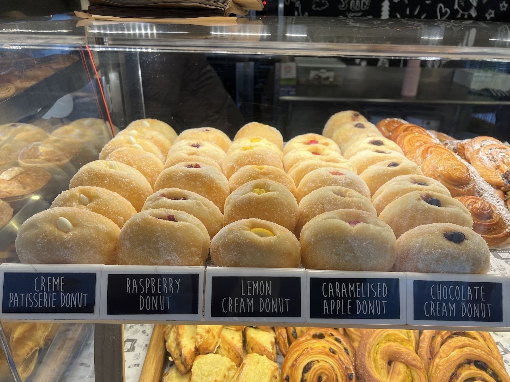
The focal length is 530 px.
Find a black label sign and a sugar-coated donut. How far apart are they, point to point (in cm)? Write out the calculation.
Black label sign: pixel (354, 298), depth ~ 46.7 cm
Sugar-coated donut: pixel (67, 237), depth ~ 47.9 cm
Offset across the image ~ 26.4 cm
Depth offset = 47.9 - 46.7 = 1.2 cm
Distance = sqrt(offset across the image**2 + depth offset**2) = sqrt(26.4**2 + 1.2**2) = 26.4 cm
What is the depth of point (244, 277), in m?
0.466
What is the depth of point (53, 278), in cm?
46.2
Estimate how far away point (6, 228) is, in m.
0.563
